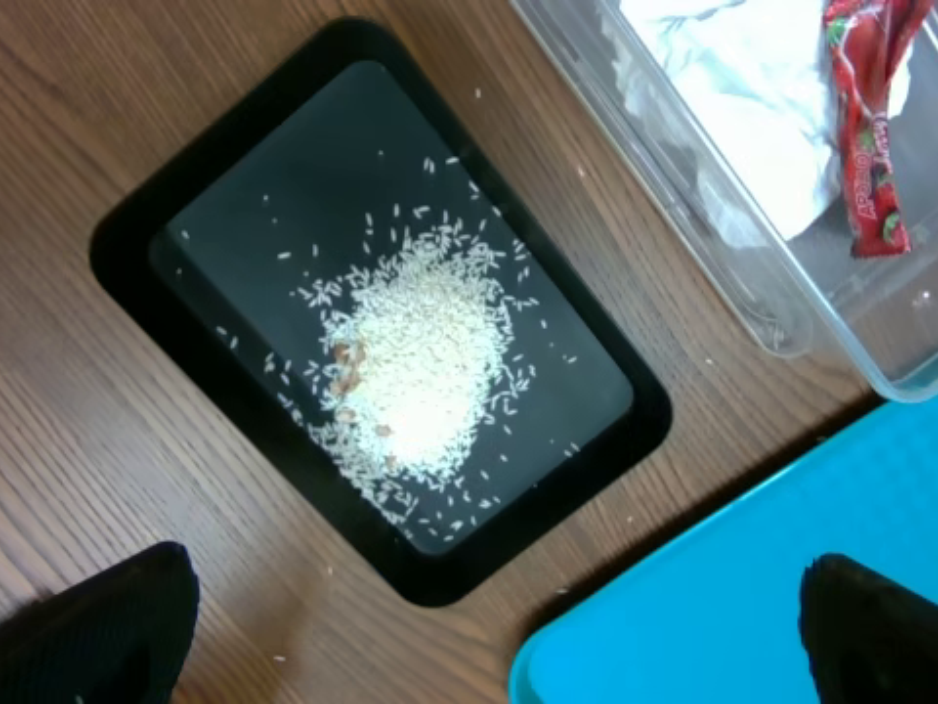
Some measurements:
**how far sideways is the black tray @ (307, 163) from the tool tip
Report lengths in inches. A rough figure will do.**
4 in left, approximately.

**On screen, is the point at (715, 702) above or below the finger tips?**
The point at (715, 702) appears below the finger tips in the picture.

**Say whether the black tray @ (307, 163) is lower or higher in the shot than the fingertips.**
The black tray @ (307, 163) is higher in the shot.

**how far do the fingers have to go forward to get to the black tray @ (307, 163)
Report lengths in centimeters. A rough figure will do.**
About 28 cm, forward only.

